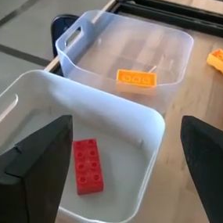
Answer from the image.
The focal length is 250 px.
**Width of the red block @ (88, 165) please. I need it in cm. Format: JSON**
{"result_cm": 3.3}

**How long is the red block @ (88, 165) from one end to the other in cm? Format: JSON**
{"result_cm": 6.3}

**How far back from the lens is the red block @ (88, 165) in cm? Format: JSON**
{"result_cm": 30.1}

